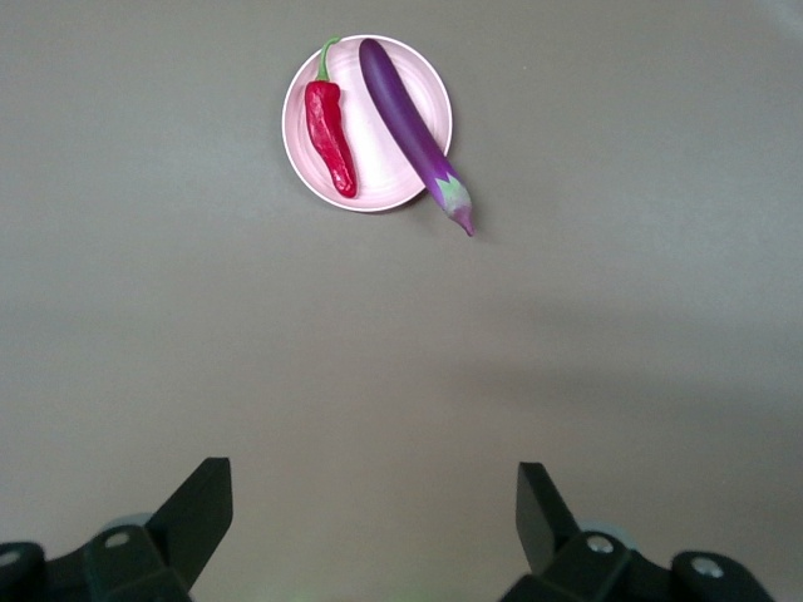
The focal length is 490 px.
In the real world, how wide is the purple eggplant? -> A gripper closing on the purple eggplant needs an opening of about 36 mm.
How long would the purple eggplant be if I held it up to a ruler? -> The length of the purple eggplant is about 248 mm.
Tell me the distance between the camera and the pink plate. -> The picture puts the pink plate at a depth of 588 mm.
